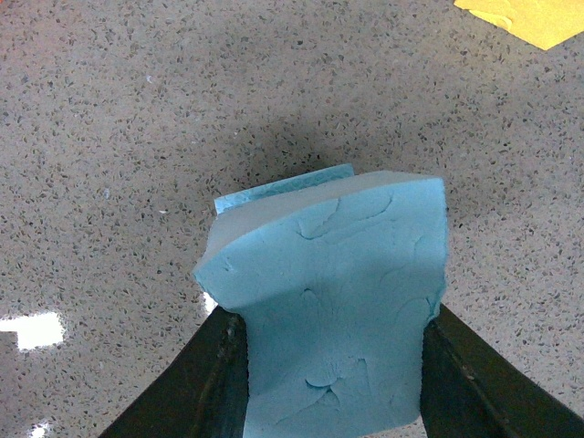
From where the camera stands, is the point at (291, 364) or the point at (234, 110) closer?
The point at (291, 364)

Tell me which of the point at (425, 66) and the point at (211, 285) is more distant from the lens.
The point at (425, 66)

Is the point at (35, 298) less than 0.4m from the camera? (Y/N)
Y

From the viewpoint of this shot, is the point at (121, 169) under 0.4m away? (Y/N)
Y

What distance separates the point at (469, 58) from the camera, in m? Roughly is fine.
Around 0.20m

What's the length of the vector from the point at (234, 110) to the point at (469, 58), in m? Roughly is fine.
Around 0.14m

